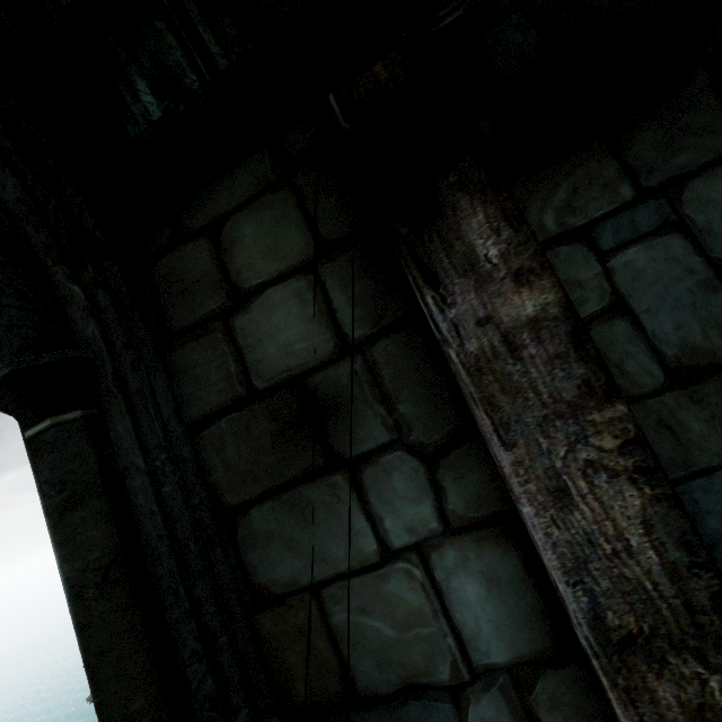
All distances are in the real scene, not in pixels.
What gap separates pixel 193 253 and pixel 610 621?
62.4 inches

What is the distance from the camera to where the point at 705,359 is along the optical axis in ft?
4.26

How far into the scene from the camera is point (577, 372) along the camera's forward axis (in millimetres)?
904

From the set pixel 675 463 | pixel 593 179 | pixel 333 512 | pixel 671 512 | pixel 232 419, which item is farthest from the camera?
pixel 593 179

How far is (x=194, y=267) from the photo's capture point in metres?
1.25

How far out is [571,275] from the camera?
4.66ft

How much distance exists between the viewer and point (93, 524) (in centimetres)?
102

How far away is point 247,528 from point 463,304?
3.15 feet

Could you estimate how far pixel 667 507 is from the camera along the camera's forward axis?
2.76 ft

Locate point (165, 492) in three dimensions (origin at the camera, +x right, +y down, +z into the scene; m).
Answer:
(-0.62, 0.41, 1.14)

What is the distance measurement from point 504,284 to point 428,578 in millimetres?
825

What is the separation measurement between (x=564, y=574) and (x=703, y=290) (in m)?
1.15

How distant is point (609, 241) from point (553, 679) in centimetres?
143

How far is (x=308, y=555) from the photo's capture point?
43.0 inches

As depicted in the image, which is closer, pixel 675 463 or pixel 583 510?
pixel 583 510

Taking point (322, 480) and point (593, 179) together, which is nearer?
point (322, 480)

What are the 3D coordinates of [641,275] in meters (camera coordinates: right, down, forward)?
(1.06, -0.32, 1.36)

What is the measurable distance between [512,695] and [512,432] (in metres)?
0.68

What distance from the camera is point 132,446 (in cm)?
109

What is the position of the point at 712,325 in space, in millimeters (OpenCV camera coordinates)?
(1261, -127, 1295)

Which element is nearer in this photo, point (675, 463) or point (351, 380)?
point (351, 380)

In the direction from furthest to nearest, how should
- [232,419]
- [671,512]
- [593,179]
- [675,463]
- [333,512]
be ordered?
[593,179] > [675,463] > [232,419] > [333,512] > [671,512]

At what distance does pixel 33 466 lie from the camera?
1172 mm
